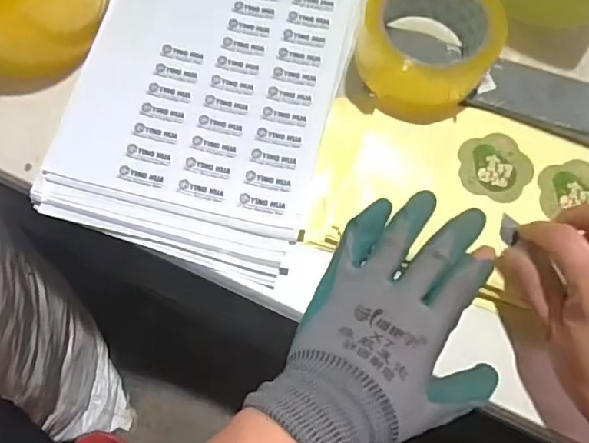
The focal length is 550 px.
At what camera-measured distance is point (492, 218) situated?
417 mm

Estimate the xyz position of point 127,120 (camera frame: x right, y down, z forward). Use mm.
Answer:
(-133, -81, 422)

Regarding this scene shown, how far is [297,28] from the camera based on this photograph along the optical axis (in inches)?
18.09

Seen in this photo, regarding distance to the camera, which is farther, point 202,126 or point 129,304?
point 129,304

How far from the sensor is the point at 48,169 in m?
0.40

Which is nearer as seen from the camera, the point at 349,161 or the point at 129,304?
the point at 349,161

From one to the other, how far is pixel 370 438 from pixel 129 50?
343 mm

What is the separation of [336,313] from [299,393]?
0.06 meters

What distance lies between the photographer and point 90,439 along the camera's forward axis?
0.77 meters

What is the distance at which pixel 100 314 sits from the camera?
818 mm

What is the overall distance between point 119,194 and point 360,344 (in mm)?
207

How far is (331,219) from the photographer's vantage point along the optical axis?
41.7 cm

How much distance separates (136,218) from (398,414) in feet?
0.74

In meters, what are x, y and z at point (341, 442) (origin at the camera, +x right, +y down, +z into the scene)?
(0.025, 0.123, 0.317)

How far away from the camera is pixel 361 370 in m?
0.34

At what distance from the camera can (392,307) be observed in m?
0.36

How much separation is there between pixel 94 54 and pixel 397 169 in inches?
10.41

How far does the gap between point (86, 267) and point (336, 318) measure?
55.7 cm

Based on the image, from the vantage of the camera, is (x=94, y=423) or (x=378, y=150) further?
(x=94, y=423)

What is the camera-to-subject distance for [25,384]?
0.60 metres

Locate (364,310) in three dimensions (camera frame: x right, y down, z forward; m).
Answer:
(0.044, 0.057, 0.362)
